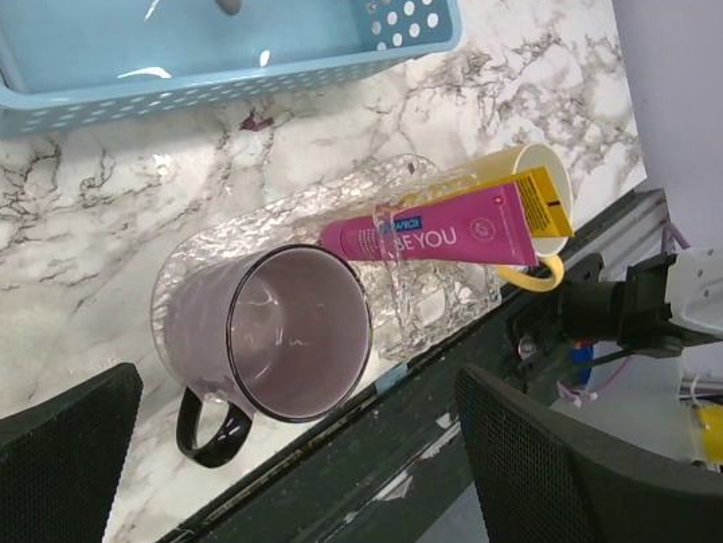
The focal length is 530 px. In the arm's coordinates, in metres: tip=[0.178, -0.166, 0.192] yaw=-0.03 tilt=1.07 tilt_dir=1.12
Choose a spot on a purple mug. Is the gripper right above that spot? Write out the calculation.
Purple mug: at (266, 329)
Going straight down, the gripper lands at: (115, 359)
Gap right in the image ≈ 0.090 m
Gap up in the image ≈ 0.018 m
Image right, in the arm's axes = (cos(yaw), sin(yaw)) = (cos(-0.03), sin(-0.03)) = (1.000, -0.030)
Image up, in the arm's axes = (-sin(yaw), cos(yaw)) = (0.030, 1.000)
Move = gap right * image right + gap up * image up = 0.090 * (1.000, -0.030) + 0.018 * (0.030, 1.000) = (0.091, 0.015) m
Goal = tip + move = (0.178, -0.166) + (0.091, 0.015) = (0.269, -0.151) m
Distance to move = sqrt(0.091^2 + 0.015^2) = 0.092 m
Lined up (within 0.02 m)? 0.092 >= 0.02, so no
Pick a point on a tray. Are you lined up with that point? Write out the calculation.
Tray: at (54, 55)
Going straight down, the gripper lands at: (115, 359)
Gap right in the image ≈ -0.038 m
Gap up in the image ≈ 0.160 m
Image right, in the arm's axes = (cos(yaw), sin(yaw)) = (cos(-0.03), sin(-0.03)) = (1.000, -0.030)
Image up, in the arm's axes = (-sin(yaw), cos(yaw)) = (0.030, 1.000)
Move = gap right * image right + gap up * image up = -0.038 * (1.000, -0.030) + 0.160 * (0.030, 1.000) = (-0.033, 0.161) m
Goal = tip + move = (0.178, -0.166) + (-0.033, 0.161) = (0.145, -0.005) m
Distance to move = sqrt((-0.033)^2 + 0.161^2) = 0.164 m
Lined up (within 0.02 m)? 0.164 >= 0.02, so no
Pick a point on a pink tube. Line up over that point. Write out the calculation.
Pink tube: at (479, 226)
Going straight down, the gripper lands at: (115, 359)
Gap right in the image ≈ 0.146 m
Gap up in the image ≈ 0.069 m
Image right, in the arm's axes = (cos(yaw), sin(yaw)) = (cos(-0.03), sin(-0.03)) = (1.000, -0.030)
Image up, in the arm's axes = (-sin(yaw), cos(yaw)) = (0.030, 1.000)
Move = gap right * image right + gap up * image up = 0.146 * (1.000, -0.030) + 0.069 * (0.030, 1.000) = (0.148, 0.065) m
Goal = tip + move = (0.178, -0.166) + (0.148, 0.065) = (0.326, -0.101) m
Distance to move = sqrt(0.148^2 + 0.065^2) = 0.162 m
Lined up before the move (within 0.02 m)? 0.162 >= 0.02, so no
